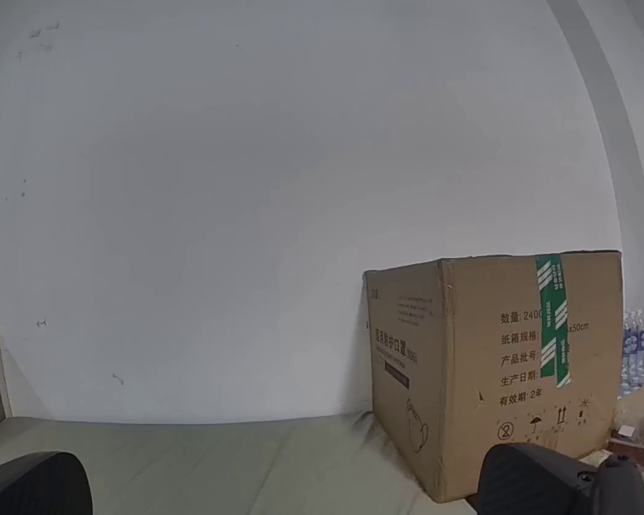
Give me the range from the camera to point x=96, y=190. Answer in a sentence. It's about 1.117 metres away.
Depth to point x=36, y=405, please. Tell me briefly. About 0.992 metres.
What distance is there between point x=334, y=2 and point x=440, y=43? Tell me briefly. Around 0.500 metres.
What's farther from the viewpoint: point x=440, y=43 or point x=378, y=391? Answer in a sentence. That's point x=440, y=43.
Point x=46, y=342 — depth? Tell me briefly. Maybe 1.032 metres.
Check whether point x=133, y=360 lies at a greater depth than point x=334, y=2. No.
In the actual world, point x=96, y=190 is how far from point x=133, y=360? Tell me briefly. Roughly 0.658 metres.
